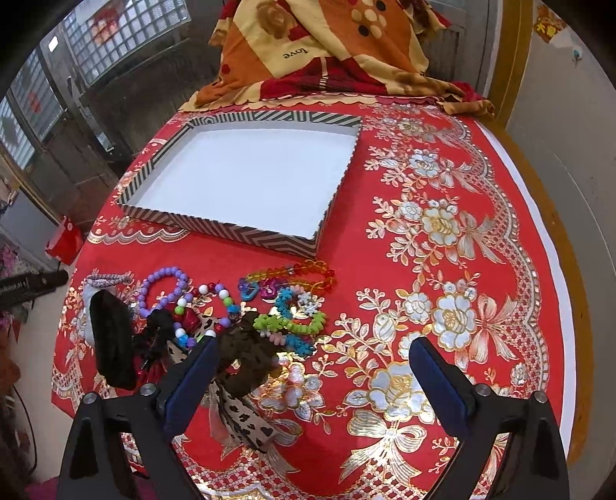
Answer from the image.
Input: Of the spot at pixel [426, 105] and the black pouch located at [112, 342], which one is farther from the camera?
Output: the spot at pixel [426, 105]
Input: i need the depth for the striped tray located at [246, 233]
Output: ~21.5 cm
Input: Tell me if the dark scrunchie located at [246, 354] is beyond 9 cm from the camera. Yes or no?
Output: yes
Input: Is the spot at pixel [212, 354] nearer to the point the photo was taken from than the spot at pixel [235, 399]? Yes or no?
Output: yes
